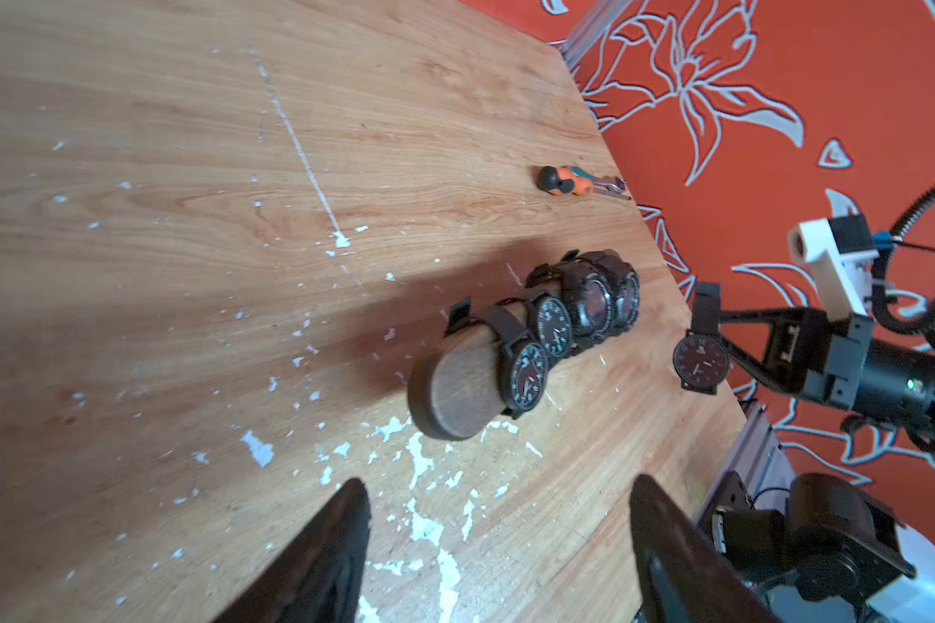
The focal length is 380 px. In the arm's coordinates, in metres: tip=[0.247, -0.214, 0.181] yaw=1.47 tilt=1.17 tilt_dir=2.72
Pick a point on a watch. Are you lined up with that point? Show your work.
Watch: pixel (701, 362)
Going straight down, the gripper lands at: (312, 525)
Gap right in the picture: about 0.258 m
Gap up in the picture: about 0.114 m
Picture right, in the arm's axes = (cos(yaw), sin(yaw)) = (cos(1.47), sin(1.47)) = (0.101, 0.995)
Picture up, in the arm's axes = (-sin(yaw), cos(yaw)) = (-0.995, 0.101)
Move = gap right * picture right + gap up * picture up = 0.258 * (0.101, 0.995) + 0.114 * (-0.995, 0.101) = (-0.087, 0.268) m
Target = tip + move = (0.247, -0.214) + (-0.087, 0.268) = (0.160, 0.054) m
Distance to move = sqrt((-0.087)^2 + 0.268^2) = 0.282 m
Lined up (within 0.02 m)? 0.282 >= 0.02, so no
